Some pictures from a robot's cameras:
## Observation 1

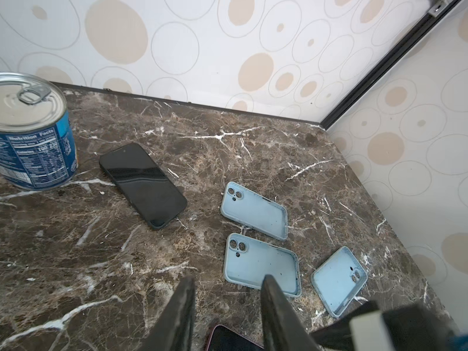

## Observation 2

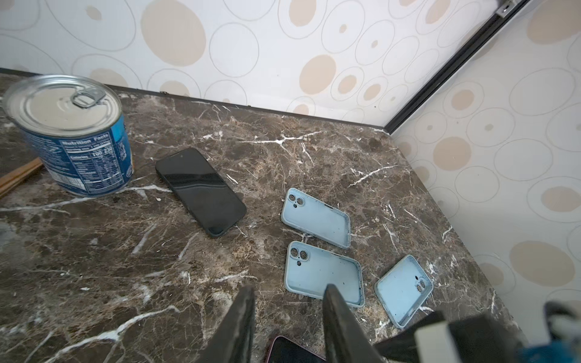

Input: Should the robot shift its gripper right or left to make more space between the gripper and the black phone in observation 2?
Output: right
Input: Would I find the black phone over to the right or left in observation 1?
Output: left
